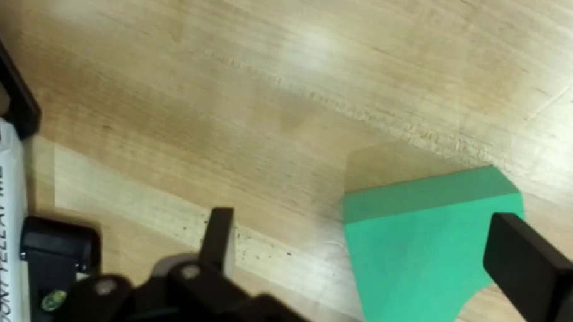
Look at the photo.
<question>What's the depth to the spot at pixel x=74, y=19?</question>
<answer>23.4 centimeters</answer>
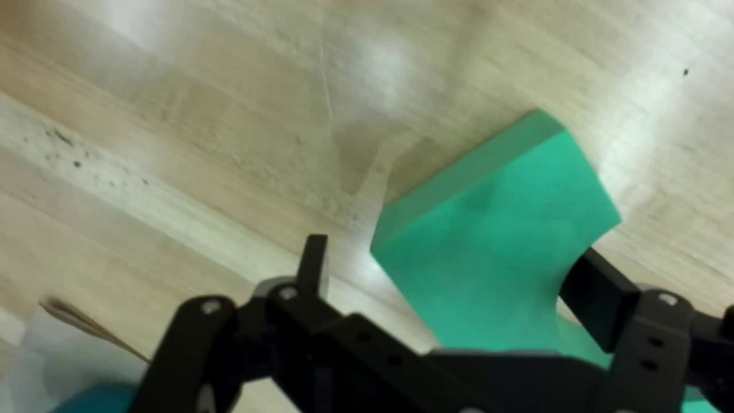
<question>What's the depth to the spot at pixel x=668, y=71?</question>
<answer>14.7 centimeters</answer>
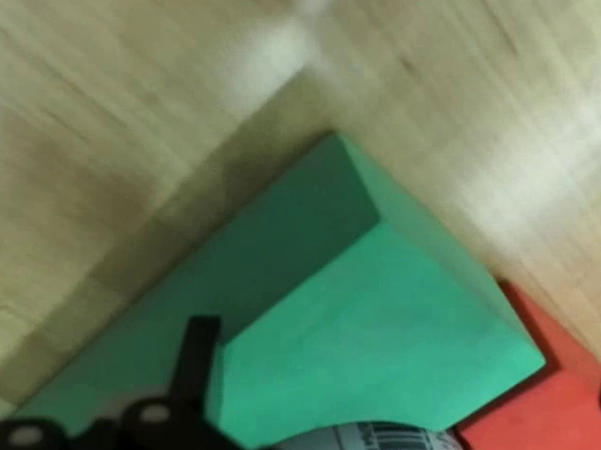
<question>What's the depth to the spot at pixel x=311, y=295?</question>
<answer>14.6 centimeters</answer>
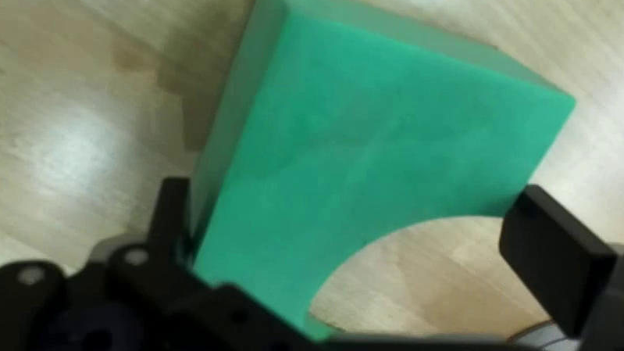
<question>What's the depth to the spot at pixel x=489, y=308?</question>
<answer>23.2 centimeters</answer>
